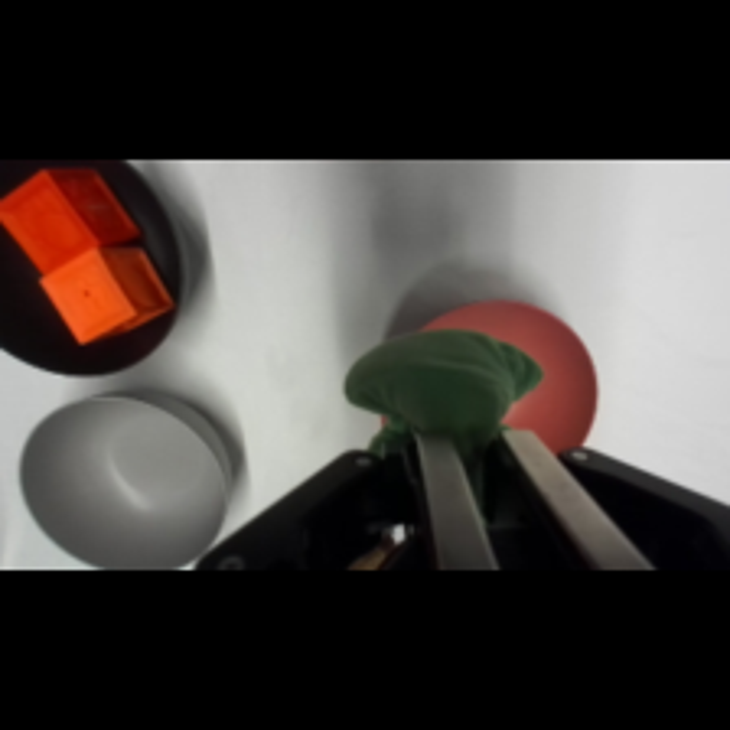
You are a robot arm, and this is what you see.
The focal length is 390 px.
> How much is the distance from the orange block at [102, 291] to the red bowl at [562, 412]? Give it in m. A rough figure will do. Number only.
0.37
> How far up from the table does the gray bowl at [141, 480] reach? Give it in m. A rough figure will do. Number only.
0.05
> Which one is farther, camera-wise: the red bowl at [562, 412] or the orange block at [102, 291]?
red bowl
